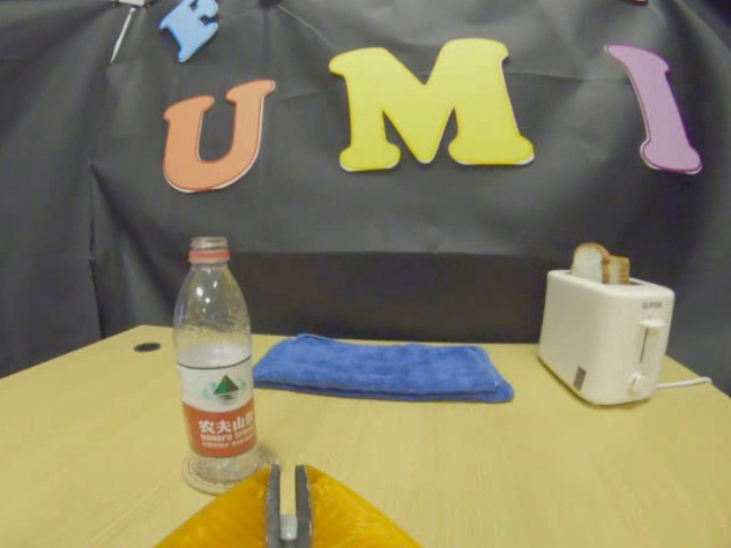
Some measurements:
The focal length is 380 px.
Q1. what depth is the white toaster near (604, 332) at
A1. Maybe 407 millimeters.

Q2. Which is nearer to us in this shot, the folded blue towel near (382, 368) or the point at (200, 425)?
A2. the point at (200, 425)

Q3. Is the point at (191, 325) or the point at (311, 117) the nearer one?
A3. That would be the point at (191, 325).

Q4. Work out how far the point at (69, 458) is from the white toaster near (604, 332).
A4. It's about 642 millimeters.

Q5. Of the point at (69, 458) and the point at (74, 437), which lies nearer to the camera?
A5. The point at (69, 458), by the look of it.

